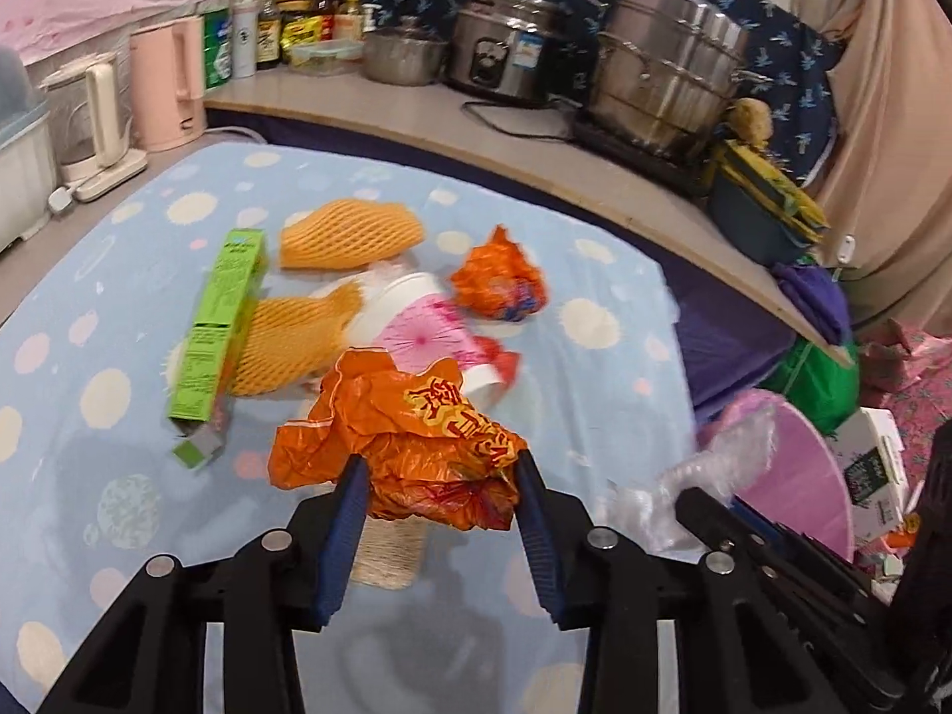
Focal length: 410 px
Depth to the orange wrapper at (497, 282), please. roughly 30.9 cm
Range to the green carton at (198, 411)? roughly 19.4 cm
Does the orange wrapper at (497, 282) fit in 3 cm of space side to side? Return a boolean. false
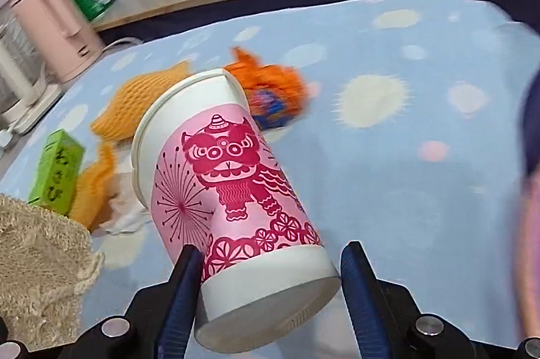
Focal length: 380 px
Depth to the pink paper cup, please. roughly 11.1 cm
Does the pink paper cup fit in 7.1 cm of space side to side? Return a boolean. true
